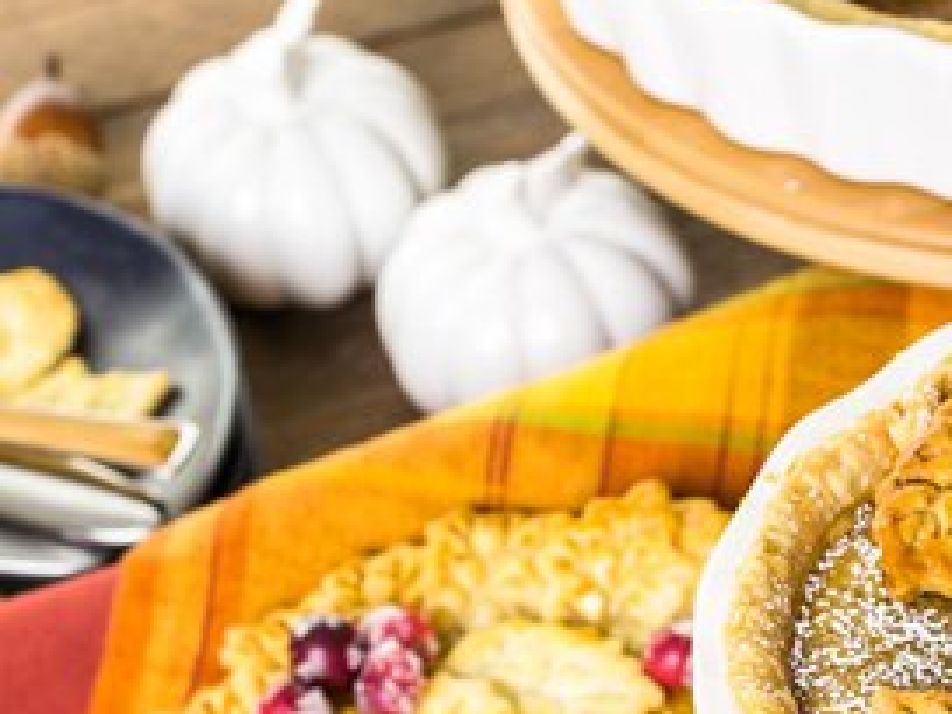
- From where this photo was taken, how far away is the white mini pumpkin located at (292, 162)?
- ~1014 mm
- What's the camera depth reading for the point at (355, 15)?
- ~1123 mm
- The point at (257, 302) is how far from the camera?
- ~1032 mm
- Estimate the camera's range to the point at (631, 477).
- ~909 mm
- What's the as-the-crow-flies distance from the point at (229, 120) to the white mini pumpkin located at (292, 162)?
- ~20 mm
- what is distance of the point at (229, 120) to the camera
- ~1021 mm
